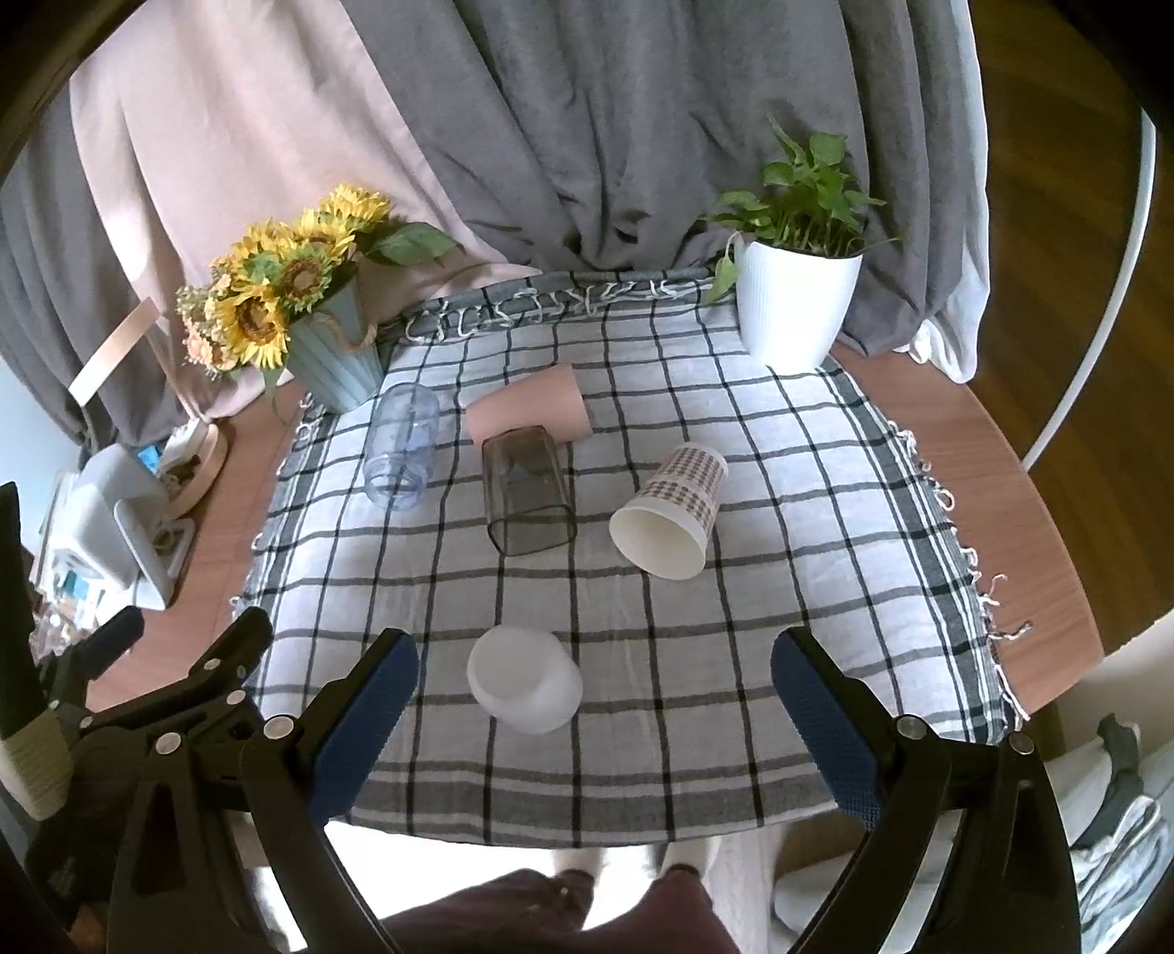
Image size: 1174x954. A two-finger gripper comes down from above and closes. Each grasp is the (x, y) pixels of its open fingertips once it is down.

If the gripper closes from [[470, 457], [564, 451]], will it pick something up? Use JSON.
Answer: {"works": true}

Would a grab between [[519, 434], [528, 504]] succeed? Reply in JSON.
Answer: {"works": false, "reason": "too_narrow"}

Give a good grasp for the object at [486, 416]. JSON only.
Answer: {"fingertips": [[479, 481], [568, 453]]}

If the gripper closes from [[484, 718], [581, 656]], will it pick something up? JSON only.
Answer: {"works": true}

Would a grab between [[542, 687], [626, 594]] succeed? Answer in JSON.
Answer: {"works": false, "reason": "finger_hits_object"}

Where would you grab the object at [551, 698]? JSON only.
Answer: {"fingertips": [[486, 727], [572, 636]]}

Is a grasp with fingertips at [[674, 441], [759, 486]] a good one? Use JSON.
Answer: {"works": false, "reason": "slips"}

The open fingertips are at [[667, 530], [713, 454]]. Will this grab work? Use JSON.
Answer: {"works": false, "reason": "finger_hits_object"}

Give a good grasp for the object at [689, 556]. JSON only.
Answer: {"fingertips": [[630, 483], [739, 515]]}

